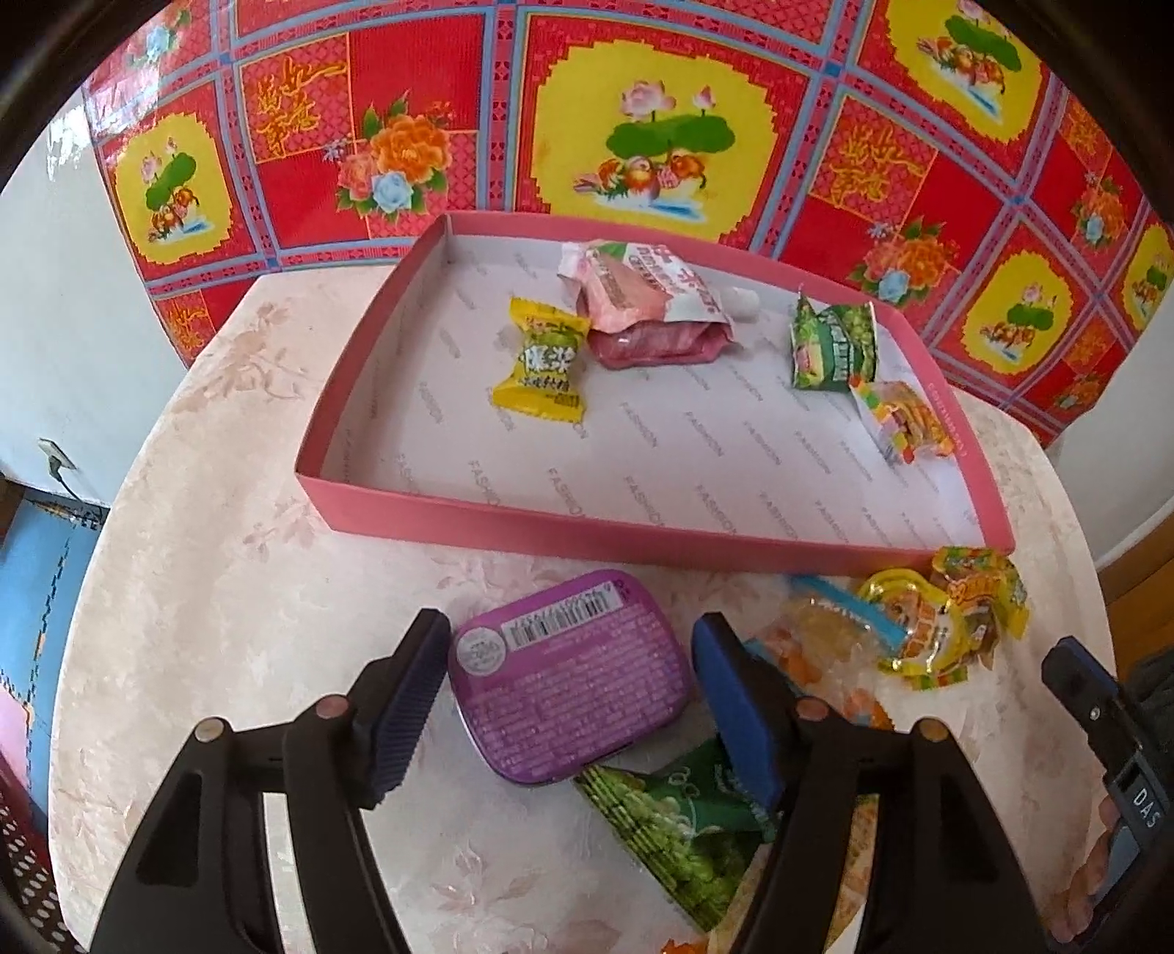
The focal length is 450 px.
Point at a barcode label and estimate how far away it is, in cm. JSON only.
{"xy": [596, 601], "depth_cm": 11.5}
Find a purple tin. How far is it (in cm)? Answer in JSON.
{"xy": [560, 677], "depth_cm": 10.4}
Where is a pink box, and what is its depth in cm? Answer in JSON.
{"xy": [715, 465], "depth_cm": 16.3}
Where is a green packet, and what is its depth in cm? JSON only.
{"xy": [833, 343], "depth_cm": 17.8}
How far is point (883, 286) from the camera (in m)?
0.204
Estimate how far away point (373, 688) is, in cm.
7.8
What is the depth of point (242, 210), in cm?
17.3
